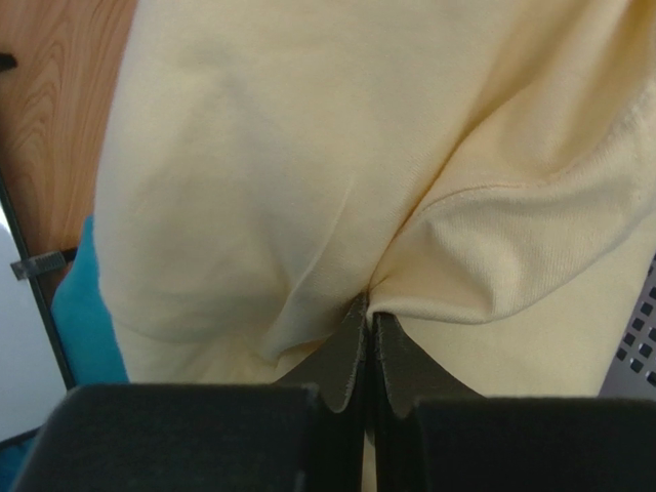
The z-distance from the camera to the point at x=263, y=249 is 134 millimetres.
Between the point at x=120, y=364 and the point at x=195, y=287, the one that comes first in depth is the point at x=195, y=287.
Of the two, the point at x=622, y=354 and the point at x=192, y=67, the one nearest the camera is the point at x=192, y=67.
Relative to the camera, the point at x=19, y=327 sits at a depth of 333 millimetres.
The real-world distance between the point at x=263, y=249 and the point at x=120, y=364 is approximately 260 millimetres.
